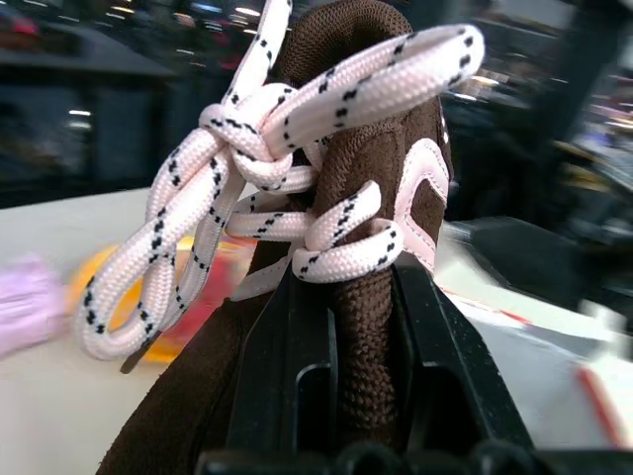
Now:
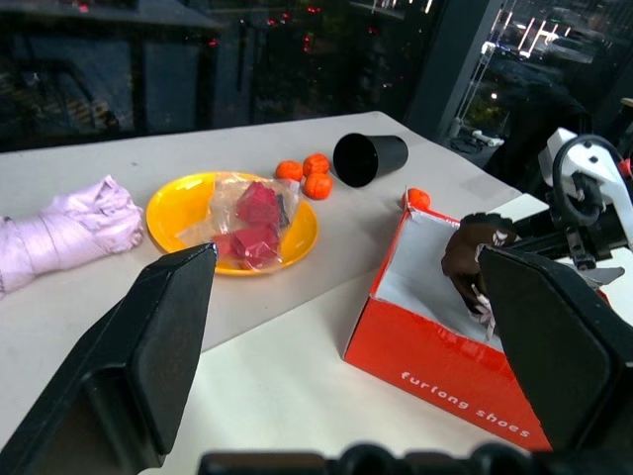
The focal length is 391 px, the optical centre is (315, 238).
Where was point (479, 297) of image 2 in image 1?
hidden
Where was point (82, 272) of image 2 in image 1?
out of view
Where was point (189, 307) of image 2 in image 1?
on the gripper
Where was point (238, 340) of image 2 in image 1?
hidden
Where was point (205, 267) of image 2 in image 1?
on the gripper
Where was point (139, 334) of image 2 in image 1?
on the gripper
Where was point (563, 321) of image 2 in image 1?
on the gripper
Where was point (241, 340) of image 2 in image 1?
hidden
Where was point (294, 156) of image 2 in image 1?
hidden
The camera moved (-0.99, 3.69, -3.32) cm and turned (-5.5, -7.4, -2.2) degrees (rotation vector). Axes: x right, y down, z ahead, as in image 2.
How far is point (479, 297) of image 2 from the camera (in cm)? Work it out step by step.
Same point in image 1: hidden, so can't triangulate
Estimated depth ≈ 32.9 cm
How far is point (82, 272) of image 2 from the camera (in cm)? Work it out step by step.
Same point in image 1: out of view, so can't triangulate
Estimated depth ≈ 34.3 cm
